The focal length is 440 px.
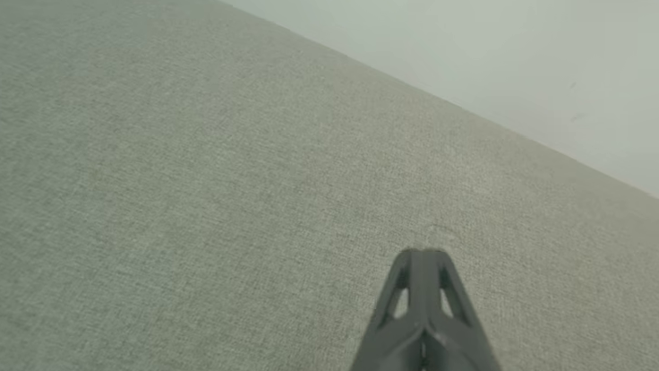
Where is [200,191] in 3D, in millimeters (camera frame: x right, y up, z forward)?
(-64, -4, 235)

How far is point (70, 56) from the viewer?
1.004ft

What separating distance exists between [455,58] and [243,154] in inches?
17.43

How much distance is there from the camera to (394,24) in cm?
61.1

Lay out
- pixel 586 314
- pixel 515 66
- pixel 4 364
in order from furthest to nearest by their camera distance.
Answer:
1. pixel 515 66
2. pixel 586 314
3. pixel 4 364

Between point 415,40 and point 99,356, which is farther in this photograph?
point 415,40

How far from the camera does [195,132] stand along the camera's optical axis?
10.65 inches

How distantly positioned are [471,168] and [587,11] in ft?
1.231

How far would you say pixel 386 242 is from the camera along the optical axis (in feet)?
0.774

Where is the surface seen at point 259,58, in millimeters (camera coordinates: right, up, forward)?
(-53, 100, 375)

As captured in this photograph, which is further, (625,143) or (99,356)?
(625,143)

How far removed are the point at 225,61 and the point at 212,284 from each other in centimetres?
20.9

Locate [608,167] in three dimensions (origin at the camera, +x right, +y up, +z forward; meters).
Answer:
(0.434, 0.034, 0.621)

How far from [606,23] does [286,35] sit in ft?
1.359

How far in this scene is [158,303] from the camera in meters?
0.183

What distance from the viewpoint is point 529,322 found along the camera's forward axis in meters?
0.215

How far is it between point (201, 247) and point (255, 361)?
61mm

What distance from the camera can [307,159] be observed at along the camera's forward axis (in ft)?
0.900

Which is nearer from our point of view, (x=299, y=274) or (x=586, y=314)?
(x=299, y=274)

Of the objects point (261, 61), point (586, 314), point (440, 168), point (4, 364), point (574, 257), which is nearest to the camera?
point (4, 364)

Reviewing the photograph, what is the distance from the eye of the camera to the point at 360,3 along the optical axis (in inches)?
24.03

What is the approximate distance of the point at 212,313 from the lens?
18.4 centimetres

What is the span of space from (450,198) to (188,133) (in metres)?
0.164
